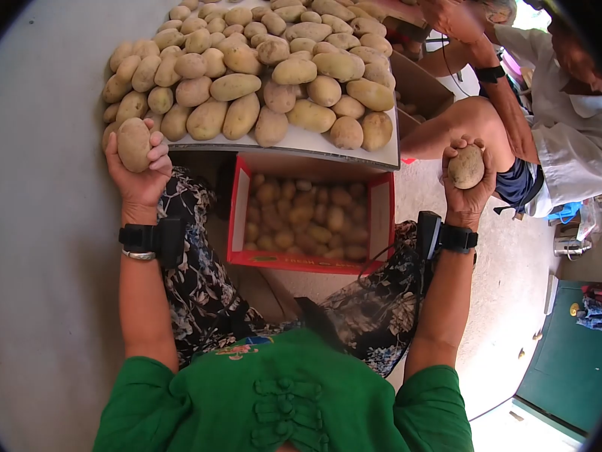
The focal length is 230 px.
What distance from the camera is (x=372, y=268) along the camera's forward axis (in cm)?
47.4

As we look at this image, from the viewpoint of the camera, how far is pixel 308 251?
0.636m

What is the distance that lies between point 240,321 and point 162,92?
421 millimetres

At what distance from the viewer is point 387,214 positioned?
0.554 meters

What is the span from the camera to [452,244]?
0.282m

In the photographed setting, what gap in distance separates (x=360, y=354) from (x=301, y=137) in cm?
38.5

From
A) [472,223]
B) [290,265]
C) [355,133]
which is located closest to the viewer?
[472,223]

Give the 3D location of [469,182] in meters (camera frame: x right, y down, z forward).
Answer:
(0.221, -0.061, 0.241)

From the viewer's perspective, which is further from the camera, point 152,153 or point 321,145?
point 321,145

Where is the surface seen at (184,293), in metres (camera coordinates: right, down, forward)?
(-0.180, 0.102, 0.314)

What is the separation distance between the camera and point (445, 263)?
289 millimetres

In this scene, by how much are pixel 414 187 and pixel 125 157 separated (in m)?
0.898

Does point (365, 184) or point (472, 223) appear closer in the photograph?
point (472, 223)

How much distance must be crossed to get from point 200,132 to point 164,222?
0.533ft

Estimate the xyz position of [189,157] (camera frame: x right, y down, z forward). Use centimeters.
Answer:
(-35.2, -22.5, 65.8)

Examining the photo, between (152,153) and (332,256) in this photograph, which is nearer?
(152,153)

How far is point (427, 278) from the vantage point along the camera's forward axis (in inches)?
12.95

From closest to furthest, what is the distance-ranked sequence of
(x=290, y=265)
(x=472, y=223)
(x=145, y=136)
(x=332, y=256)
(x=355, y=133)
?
(x=145, y=136) < (x=472, y=223) < (x=355, y=133) < (x=290, y=265) < (x=332, y=256)

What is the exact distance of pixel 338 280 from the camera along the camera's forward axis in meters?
0.754

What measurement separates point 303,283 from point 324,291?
78mm

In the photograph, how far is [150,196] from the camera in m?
0.259

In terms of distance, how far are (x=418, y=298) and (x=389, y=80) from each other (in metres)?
0.399

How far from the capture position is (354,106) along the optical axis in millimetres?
353
